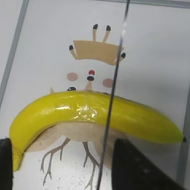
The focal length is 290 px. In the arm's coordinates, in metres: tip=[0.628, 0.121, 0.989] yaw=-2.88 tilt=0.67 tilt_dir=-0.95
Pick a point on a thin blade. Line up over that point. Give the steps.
Thin blade: at (111, 97)
Where the gripper would land: (111, 162)
Error right in the image ≈ 0.006 m
Error up in the image ≈ 0.065 m
Image right, in the arm's axes = (cos(yaw), sin(yaw)) = (cos(-2.88), sin(-2.88)) = (-0.966, -0.259)
Image up, in the arm's axes = (-sin(yaw), cos(yaw)) = (0.259, -0.966)
Move = error right × image right + error up × image up = 0.006 × (-0.966, -0.259) + 0.065 × (0.259, -0.966) = (0.011, -0.064) m
Target = tip + move = (0.628, 0.121) + (0.011, -0.064) = (0.639, 0.057) m
Length of the move = √(0.011² + (-0.064)²) = 0.065 m
Lined up before the move (within 0.02 m)? 0.065 ≥ 0.02, so no
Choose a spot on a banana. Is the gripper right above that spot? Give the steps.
Banana: at (61, 113)
Where the gripper would land: (111, 162)
Error right in the image ≈ -0.046 m
Error up in the image ≈ 0.049 m
Image right, in the arm's axes = (cos(yaw), sin(yaw)) = (cos(-2.88), sin(-2.88)) = (-0.966, -0.259)
Image up, in the arm's axes = (-sin(yaw), cos(yaw)) = (0.259, -0.966)
Move = error right × image right + error up × image up = -0.046 × (-0.966, -0.259) + 0.049 × (0.259, -0.966) = (0.057, -0.035) m
Target = tip + move = (0.628, 0.121) + (0.057, -0.035) = (0.685, 0.086) m
Length of the move = √(0.057² + (-0.035)²) = 0.067 m
Lined up (within 0.02 m)? 0.067 ≥ 0.02, so no
